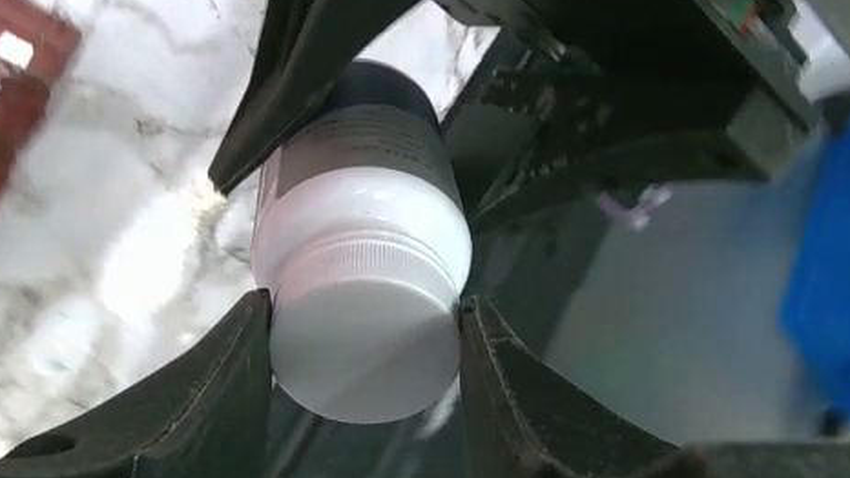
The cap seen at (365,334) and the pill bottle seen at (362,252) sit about 16 mm from each other.
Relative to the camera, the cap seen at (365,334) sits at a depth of 137 mm.
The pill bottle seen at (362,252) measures 48 mm across.
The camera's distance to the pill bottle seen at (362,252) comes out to 139 mm.
